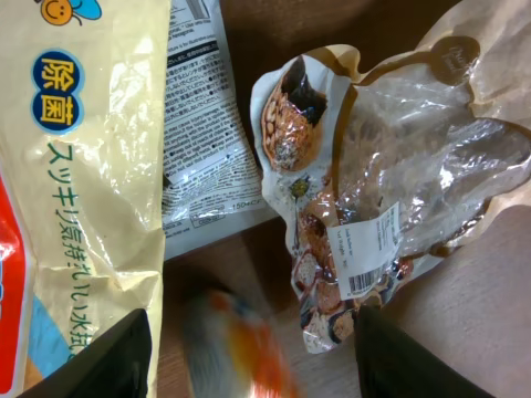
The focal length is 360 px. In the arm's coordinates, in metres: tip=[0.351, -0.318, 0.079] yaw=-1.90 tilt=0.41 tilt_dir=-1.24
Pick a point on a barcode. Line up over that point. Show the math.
Barcode: pixel (361, 281)
Spot straight below the gripper: (203, 245)
Error right in the picture ≈ 0.081 m
Error up in the picture ≈ -0.027 m
Picture right, in the arm's axes = (cos(yaw), sin(yaw)) = (cos(-1.90), sin(-1.90)) = (-0.323, -0.946)
Picture up, in the arm's axes = (-sin(yaw), cos(yaw)) = (0.946, -0.323)
Move = error right × picture right + error up × picture up = 0.081 × (-0.323, -0.946) + (-0.027) × (0.946, -0.323) = (-0.052, -0.068) m
New position = tip + move = (0.351, -0.318) + (-0.052, -0.068) = (0.299, -0.386) m
Distance to move = √((-0.052)² + (-0.068)²) = 0.086 m
Lined up before moving (within 0.02 m)? 0.086 ≥ 0.02, so no
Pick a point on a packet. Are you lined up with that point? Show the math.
Packet: pixel (407, 147)
Spot straight below the gripper: (203, 245)
Error right in the picture ≈ 0.094 m
Error up in the picture ≈ 0.043 m
Picture right, in the arm's axes = (cos(yaw), sin(yaw)) = (cos(-1.90), sin(-1.90)) = (-0.323, -0.946)
Picture up, in the arm's axes = (-sin(yaw), cos(yaw)) = (0.946, -0.323)
Move = error right × picture right + error up × picture up = 0.094 × (-0.323, -0.946) + 0.043 × (0.946, -0.323) = (0.010, -0.103) m
New position = tip + move = (0.351, -0.318) + (0.010, -0.103) = (0.361, -0.421) m
Distance to move = √(0.010² + (-0.103)²) = 0.103 m
Lined up (within 0.02 m)? 0.103 ≥ 0.02, so no
